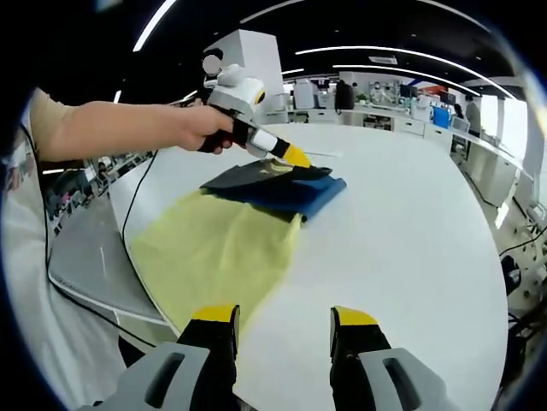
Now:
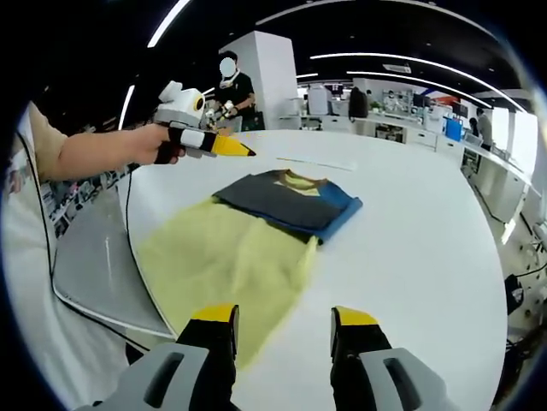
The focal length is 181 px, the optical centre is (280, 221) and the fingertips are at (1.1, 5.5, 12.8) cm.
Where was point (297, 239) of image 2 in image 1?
[281, 219]
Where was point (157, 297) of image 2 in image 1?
[150, 287]
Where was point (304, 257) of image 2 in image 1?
[288, 235]
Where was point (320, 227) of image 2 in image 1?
[304, 205]
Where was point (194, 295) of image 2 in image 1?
[185, 281]
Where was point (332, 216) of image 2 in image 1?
[315, 196]
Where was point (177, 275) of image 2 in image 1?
[169, 264]
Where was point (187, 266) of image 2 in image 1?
[178, 255]
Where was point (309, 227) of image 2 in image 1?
[293, 206]
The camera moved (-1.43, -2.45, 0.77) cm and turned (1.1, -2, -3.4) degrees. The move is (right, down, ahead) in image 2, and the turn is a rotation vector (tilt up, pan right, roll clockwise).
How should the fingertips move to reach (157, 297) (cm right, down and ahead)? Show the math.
In image 1: (150, 287)
Lens distortion: too large to triangulate
Depth ≈ 21.6 cm
Right of the camera ≈ -19.1 cm
Down from the camera ≈ 11.8 cm
Offset = (right, down, depth) - fingertips = (-19.1, 11.8, 21.6) - (1.1, 5.5, 12.8) = (-20.2, 6.3, 8.8) cm
Between the fingers? no
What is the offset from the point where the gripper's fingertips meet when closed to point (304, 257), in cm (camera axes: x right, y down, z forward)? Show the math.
In image 1: (288, 235)
Lens distortion: small
Without the rotation = (288, 235) rotated by (-1.1, 2, 3.4) degrees = (293, 239)
Disparity in y = 239 - 257 = -18 px
Pixels from centre = 239 - 221 = 18 px
Depth = (focal length * move down - pixels from centre * move ahead) / disparity = (181 * (-2.45) - 18 * 0.77) / (-18) = (-443.45 - 13.86) / (-18) = -457.31 / (-18) = 25.4 cm
Right of the camera = (x - centre x) * depth / focal length = (304 - 280) * 25.4 / 181 = 3.4 cm
Down from the camera = (y - centre y) * depth / focal length = (257 - 221) * 25.4 / 181 = 5.1 cm
Offset = (right, down, depth) - fingertips = (3.4, 5.1, 25.4) - (1.1, 5.5, 12.8) = (2.3, -0.4, 12.6) cm
Between the fingers? no
